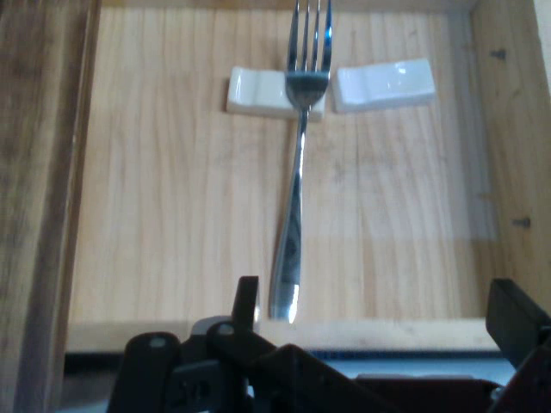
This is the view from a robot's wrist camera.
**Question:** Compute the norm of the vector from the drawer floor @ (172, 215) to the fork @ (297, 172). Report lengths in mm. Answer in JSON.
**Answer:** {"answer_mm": 98}

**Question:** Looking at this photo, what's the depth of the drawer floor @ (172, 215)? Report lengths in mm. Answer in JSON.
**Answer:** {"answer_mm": 387}

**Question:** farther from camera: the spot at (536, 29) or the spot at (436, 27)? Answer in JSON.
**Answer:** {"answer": "spot at (436, 27)"}

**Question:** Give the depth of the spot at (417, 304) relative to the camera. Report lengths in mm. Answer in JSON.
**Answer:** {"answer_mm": 376}

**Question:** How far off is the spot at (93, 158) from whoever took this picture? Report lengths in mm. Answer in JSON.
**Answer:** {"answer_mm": 398}

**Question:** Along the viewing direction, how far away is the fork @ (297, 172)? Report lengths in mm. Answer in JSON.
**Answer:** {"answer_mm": 388}

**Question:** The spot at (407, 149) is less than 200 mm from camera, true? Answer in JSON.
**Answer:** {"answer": false}

